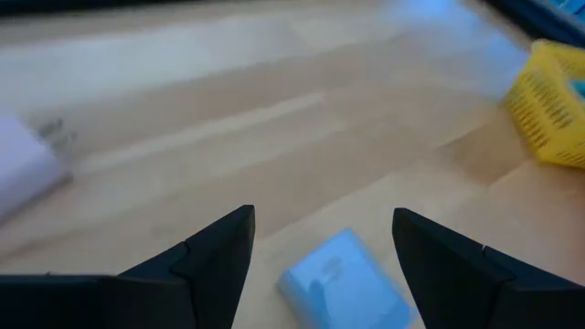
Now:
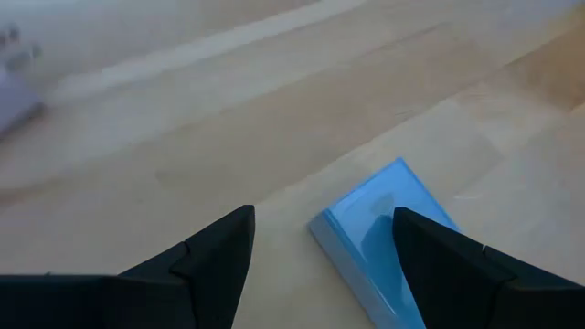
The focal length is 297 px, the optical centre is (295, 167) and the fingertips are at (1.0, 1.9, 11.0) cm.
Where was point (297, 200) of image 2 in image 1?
[264, 259]
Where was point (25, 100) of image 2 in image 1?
[58, 170]
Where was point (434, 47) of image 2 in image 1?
[378, 133]
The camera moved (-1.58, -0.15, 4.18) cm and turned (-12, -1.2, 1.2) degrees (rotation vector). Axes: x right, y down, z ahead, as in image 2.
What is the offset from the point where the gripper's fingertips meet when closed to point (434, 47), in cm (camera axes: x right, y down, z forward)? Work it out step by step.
In image 1: (378, 133)
Lens distortion: small
Without the rotation = (378, 133) rotated by (12, 1.2, -1.2) degrees = (388, 65)
Parallax in x = 388 - 434 = -46 px
Pixels from centre = 388 - 295 = 93 px
Depth = (focal length * move right - pixels from centre * move ahead) / parallax = (297 * (-1.58) - 93 * 4.18) / (-46) = (-469.26 - 388.74) / (-46) = -858 / (-46) = 18.7 cm
Right of the camera ~ 8.9 cm
Down from the camera ~ -7.7 cm
Offset = (right, down, depth) - fingertips = (8.9, -7.7, 18.7) - (1.0, 1.9, 11.0) = (7.9, -9.6, 7.7) cm
Between the fingers? no
